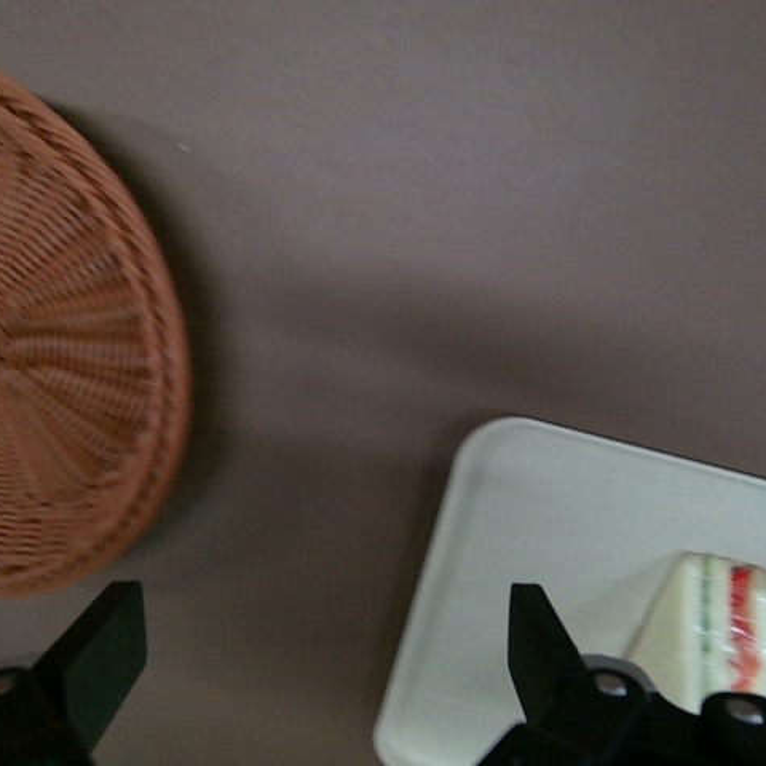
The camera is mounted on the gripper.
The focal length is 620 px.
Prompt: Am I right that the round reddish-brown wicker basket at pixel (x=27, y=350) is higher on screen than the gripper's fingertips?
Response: yes

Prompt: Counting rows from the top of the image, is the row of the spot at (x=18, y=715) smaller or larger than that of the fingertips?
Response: larger

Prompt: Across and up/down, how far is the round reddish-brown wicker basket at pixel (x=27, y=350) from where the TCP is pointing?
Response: 18.9 centimetres left and 4.3 centimetres up

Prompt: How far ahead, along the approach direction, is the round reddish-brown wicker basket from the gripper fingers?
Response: ~20.4 centimetres

